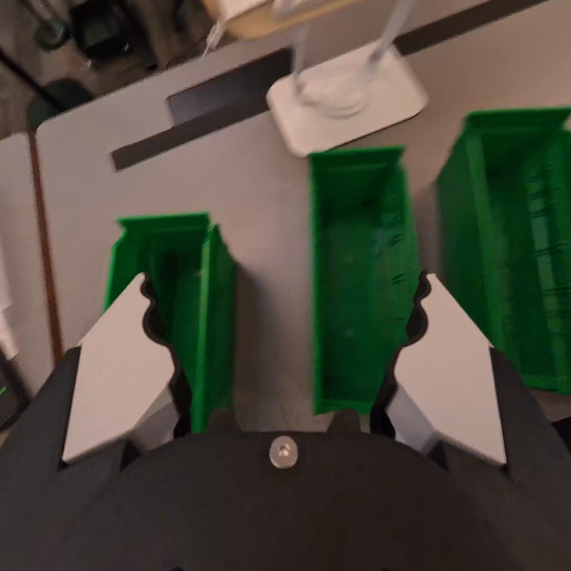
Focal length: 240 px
Determine whether the point at (x=245, y=363) is positioned at a distance of less than 0.63 metres from the camera.

yes

distance camera the point at (x=370, y=359)
In m, please.

approx. 0.315 metres

What's the z-distance of the point at (x=566, y=301) from the camera (m)?

approx. 0.242 metres

